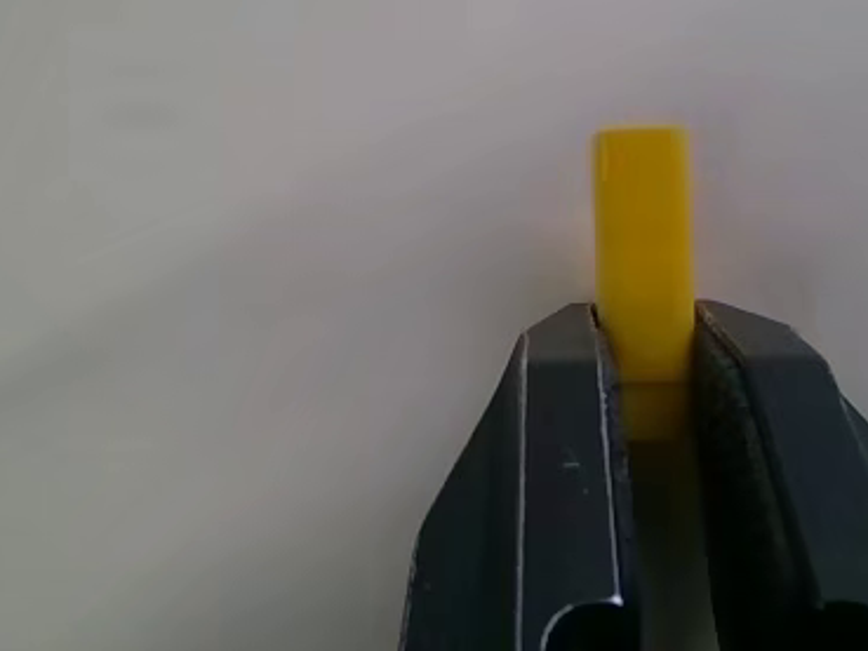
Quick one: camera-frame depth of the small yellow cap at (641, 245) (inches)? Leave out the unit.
3.6
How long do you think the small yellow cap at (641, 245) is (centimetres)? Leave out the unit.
3.0
